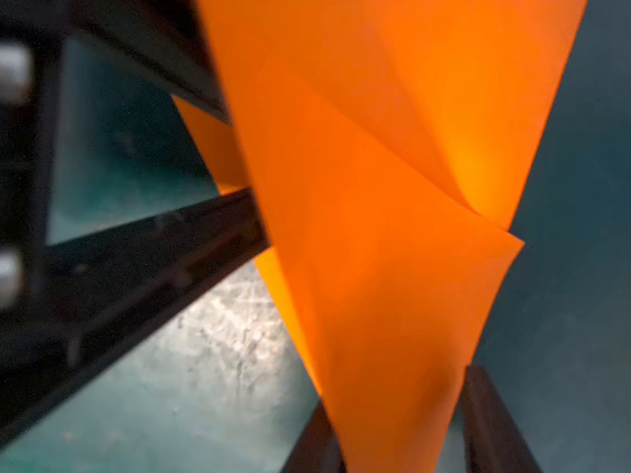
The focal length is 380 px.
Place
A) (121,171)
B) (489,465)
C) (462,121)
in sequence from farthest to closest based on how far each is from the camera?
(121,171)
(462,121)
(489,465)

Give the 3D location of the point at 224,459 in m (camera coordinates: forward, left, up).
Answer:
(0.125, 0.023, -0.057)

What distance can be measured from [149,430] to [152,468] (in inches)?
0.41

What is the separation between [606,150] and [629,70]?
0.022m

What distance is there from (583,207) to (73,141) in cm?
14.1

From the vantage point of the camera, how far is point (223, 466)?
0.412 ft

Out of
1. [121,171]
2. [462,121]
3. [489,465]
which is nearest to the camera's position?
[489,465]

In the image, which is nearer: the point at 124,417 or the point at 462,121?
the point at 462,121

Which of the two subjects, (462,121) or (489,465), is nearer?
(489,465)

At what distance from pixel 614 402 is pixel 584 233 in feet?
0.159

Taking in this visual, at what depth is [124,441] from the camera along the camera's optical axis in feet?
0.422

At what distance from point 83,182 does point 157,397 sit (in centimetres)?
5.9

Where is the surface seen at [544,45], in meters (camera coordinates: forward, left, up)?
(0.084, -0.059, 0.046)

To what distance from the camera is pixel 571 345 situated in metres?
0.102

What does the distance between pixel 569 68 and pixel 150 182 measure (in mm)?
119

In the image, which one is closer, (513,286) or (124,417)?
(513,286)

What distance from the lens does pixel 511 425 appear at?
7.3cm

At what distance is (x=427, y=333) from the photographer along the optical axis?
0.319 feet

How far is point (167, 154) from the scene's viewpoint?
112 millimetres

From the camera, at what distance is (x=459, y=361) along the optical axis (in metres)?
0.101

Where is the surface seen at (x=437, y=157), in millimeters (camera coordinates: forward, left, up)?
(92, -32, 19)

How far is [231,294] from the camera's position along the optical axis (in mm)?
116

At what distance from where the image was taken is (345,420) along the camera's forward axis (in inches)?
3.66
